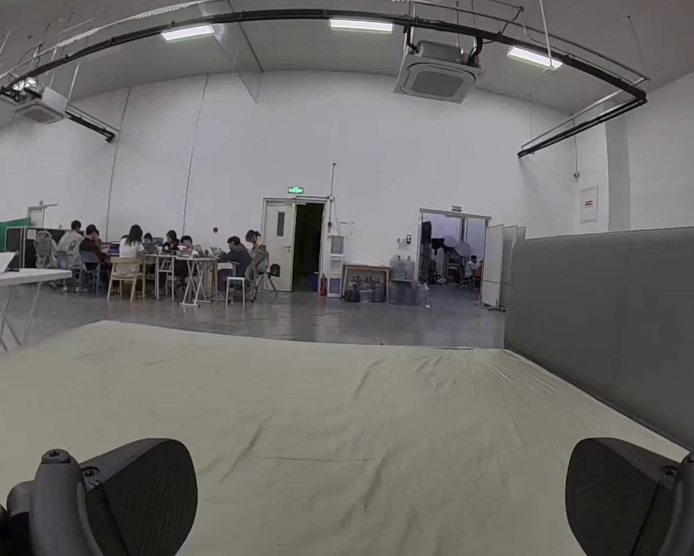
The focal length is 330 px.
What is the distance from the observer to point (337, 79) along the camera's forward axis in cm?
725.8

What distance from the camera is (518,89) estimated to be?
6.699 m

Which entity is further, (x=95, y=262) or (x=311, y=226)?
(x=311, y=226)

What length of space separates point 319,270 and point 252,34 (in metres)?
5.475

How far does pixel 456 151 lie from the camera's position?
7.376 metres

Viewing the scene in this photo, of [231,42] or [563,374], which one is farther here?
[231,42]

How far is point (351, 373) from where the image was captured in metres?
1.023

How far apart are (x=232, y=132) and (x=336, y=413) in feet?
26.694

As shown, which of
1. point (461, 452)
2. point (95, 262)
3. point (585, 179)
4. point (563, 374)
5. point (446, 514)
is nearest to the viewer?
point (446, 514)

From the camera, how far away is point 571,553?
0.860 feet

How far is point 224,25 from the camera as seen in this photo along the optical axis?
186.31 inches

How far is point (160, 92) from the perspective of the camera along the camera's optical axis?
7.215 metres

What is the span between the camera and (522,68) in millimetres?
5776

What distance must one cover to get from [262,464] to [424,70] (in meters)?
4.490

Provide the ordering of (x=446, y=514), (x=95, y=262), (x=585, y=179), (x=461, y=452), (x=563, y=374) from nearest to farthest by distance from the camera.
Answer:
(x=446, y=514)
(x=461, y=452)
(x=563, y=374)
(x=95, y=262)
(x=585, y=179)

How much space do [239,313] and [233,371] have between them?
417.3 cm

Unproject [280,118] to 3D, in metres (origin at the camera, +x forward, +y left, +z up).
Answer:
(7.331, 1.645, 3.800)

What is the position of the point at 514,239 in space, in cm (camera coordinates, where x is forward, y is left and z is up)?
(631.8, -347.5, 83.7)

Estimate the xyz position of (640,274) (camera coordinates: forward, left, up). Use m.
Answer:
(0.625, -0.749, 0.015)

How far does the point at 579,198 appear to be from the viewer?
23.610 feet

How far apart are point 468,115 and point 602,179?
12.271 feet

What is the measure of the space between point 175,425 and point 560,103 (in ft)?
32.510
